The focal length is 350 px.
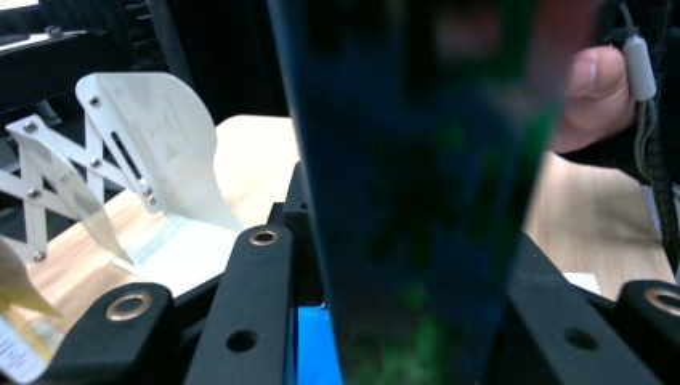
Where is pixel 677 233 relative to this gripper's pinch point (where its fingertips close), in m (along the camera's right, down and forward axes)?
(0.259, 0.030, 0.164)

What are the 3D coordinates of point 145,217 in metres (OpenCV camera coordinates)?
(-0.235, 0.029, 0.417)

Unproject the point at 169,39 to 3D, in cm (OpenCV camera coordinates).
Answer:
(-62.5, -56.3, 126.6)

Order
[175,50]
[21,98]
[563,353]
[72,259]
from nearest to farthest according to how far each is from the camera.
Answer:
[563,353] → [72,259] → [21,98] → [175,50]

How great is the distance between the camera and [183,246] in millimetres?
365

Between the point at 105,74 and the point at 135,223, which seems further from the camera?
the point at 135,223

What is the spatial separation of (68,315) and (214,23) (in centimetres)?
125.1

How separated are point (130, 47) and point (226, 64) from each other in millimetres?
640

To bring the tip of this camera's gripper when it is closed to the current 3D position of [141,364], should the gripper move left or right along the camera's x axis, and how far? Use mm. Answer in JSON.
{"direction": "left", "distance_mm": 40}

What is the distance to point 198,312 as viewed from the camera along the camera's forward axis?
0.07 m

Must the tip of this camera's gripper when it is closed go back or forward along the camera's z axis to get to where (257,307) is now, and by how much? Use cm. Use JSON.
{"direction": "back", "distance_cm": 5.1}

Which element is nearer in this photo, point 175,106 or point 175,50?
point 175,106

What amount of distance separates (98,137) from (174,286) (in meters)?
0.16

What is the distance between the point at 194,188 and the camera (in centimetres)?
35.6

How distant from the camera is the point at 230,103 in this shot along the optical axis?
148.4 cm

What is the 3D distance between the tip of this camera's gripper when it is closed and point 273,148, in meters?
0.43

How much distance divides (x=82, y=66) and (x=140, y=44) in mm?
517

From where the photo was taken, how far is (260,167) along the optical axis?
47.9 cm

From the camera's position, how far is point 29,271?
0.36 metres

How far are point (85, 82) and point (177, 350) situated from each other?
13.73 inches

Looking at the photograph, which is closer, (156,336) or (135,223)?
(156,336)

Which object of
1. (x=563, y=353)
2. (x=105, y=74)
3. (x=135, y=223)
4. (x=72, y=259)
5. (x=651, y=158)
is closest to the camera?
(x=563, y=353)

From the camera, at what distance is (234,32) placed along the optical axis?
1.27 metres

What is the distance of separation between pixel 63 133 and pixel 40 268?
1.30 meters

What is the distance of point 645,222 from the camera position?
0.31 metres

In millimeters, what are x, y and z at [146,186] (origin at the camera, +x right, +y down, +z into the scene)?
(-215, -7, 385)

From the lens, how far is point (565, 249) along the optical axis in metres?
0.30
